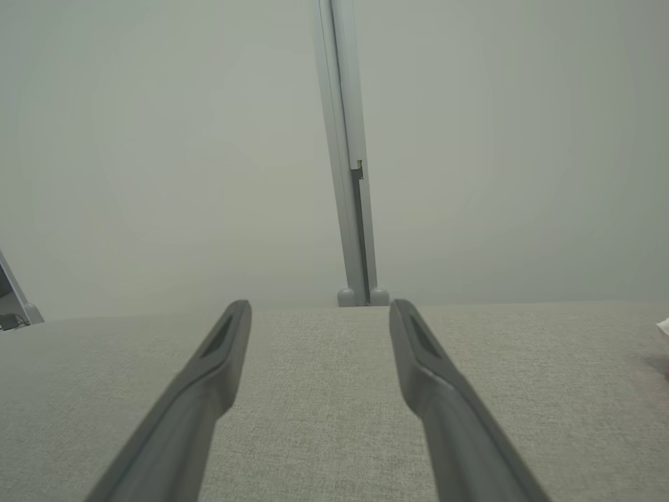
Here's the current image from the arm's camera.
I want to know how far the point at [649, 134] is from the camera. Answer in inches.

21.9

Is it the point at [467, 320] or the point at [530, 65] that's closer to the camera?

point at [467, 320]

Less than 40 inches from the camera: is that where the point at [221, 206] is?

Yes

